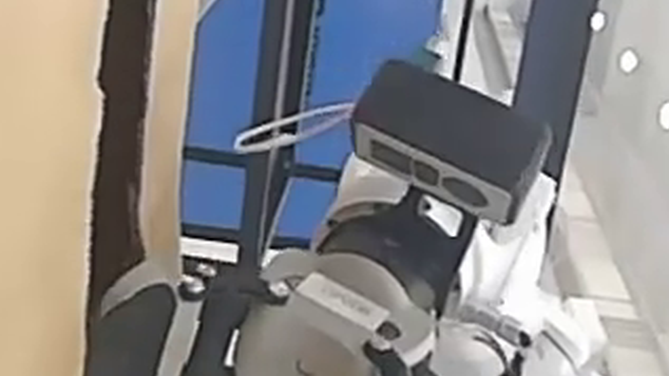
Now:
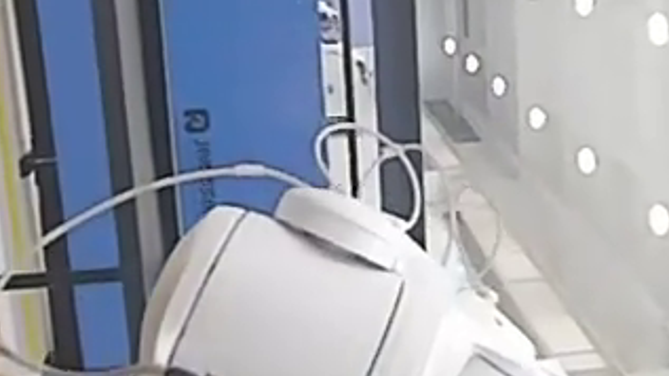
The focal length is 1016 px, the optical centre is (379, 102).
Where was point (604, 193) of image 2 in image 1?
out of view
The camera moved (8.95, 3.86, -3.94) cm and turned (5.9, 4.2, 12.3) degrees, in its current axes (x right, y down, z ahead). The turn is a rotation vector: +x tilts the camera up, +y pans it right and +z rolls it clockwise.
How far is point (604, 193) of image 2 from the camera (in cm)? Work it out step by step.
In image 1: out of view, so can't triangulate
Estimated depth ≈ 826.0 cm
